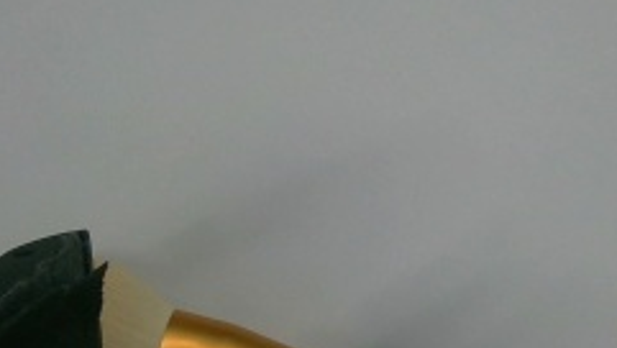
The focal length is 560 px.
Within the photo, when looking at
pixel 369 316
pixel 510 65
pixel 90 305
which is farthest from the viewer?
pixel 510 65

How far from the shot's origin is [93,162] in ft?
0.657

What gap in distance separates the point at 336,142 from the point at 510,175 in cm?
6.9

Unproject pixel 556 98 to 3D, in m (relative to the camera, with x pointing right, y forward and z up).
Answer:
(0.107, 0.241, 0.032)

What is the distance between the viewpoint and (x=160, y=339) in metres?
0.143

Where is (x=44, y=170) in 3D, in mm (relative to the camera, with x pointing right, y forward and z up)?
(-92, 197, 1)

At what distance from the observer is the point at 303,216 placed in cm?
19.6

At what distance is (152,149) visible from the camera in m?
0.206

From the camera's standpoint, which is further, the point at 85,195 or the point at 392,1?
the point at 392,1

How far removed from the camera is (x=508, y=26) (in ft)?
0.862

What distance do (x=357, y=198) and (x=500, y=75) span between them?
0.308 ft

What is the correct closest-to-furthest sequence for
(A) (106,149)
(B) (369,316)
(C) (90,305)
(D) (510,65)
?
(C) (90,305)
(B) (369,316)
(A) (106,149)
(D) (510,65)

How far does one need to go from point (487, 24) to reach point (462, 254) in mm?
123

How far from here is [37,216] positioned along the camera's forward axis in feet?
0.612

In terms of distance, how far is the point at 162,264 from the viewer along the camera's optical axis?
0.181 metres

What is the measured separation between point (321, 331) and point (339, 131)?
80 mm

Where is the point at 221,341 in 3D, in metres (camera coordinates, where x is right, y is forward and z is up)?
(-0.024, 0.148, -0.045)

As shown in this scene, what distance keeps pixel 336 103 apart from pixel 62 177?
0.106 meters

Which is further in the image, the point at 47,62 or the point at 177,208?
the point at 47,62

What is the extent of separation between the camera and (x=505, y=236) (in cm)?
20.0

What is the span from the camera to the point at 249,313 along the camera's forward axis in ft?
0.574

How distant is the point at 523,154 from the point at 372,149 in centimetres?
6.2
